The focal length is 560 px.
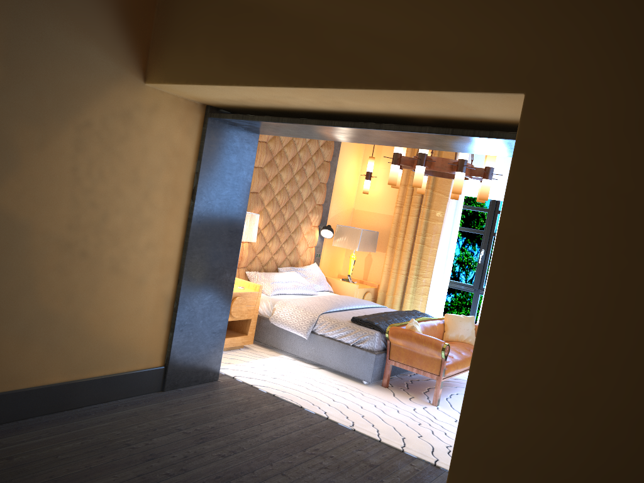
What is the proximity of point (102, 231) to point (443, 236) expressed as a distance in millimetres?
4813

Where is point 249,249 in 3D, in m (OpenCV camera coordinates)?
(-0.85, -0.04, 6.50)

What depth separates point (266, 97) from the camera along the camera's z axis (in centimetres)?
341

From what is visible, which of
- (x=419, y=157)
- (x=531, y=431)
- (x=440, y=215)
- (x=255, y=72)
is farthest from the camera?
(x=440, y=215)

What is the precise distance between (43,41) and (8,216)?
3.27 feet

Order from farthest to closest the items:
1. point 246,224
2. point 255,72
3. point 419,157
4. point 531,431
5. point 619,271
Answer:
point 246,224, point 419,157, point 255,72, point 531,431, point 619,271

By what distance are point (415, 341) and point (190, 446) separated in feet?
7.96

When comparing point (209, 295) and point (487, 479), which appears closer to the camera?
point (487, 479)

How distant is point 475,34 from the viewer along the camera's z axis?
243 cm

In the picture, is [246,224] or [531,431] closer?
[531,431]

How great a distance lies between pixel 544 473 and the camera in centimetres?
220

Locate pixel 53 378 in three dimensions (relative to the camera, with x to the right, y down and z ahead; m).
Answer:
(-1.71, 0.80, 3.55)

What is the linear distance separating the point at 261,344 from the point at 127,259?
2.60 m

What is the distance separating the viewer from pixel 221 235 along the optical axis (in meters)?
4.47

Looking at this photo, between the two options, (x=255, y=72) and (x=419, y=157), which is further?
(x=419, y=157)

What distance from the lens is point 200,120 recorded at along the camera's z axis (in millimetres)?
4127

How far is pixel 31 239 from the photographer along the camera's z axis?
327 centimetres

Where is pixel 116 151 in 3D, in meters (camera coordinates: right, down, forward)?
(-1.33, -0.66, 3.61)

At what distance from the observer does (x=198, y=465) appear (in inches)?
128

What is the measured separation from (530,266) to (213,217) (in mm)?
2721

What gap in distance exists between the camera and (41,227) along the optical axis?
3302 mm

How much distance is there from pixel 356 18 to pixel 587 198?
4.67 feet

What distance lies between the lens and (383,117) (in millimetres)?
3384
